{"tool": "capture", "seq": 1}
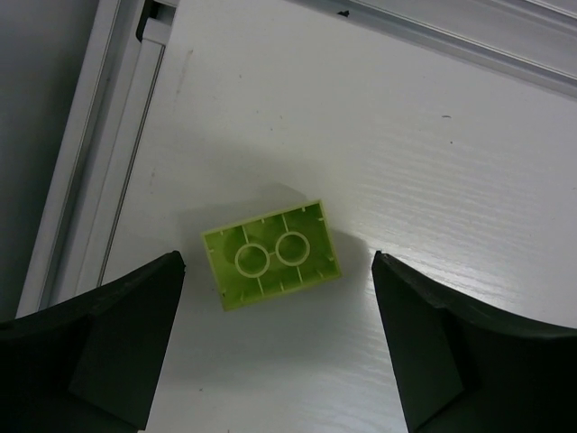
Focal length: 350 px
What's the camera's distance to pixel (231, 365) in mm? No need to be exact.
156 millimetres

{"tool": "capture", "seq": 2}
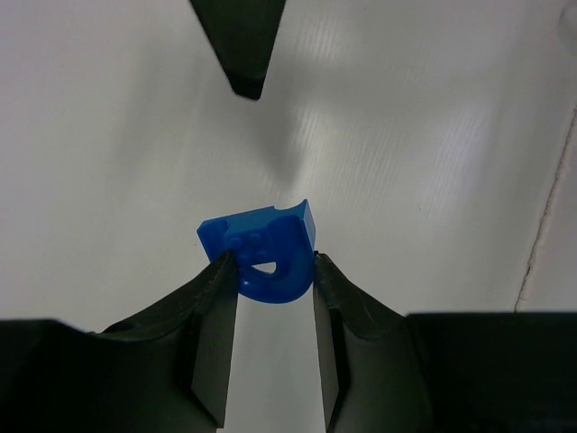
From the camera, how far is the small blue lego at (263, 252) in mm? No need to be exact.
138 millimetres

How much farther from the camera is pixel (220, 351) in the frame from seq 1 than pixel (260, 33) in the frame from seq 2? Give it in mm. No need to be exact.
58 millimetres

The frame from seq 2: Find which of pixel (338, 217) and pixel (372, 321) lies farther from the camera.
pixel (338, 217)

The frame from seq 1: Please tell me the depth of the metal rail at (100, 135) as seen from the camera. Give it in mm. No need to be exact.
148 millimetres

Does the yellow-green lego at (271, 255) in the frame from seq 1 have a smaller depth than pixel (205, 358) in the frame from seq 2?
no

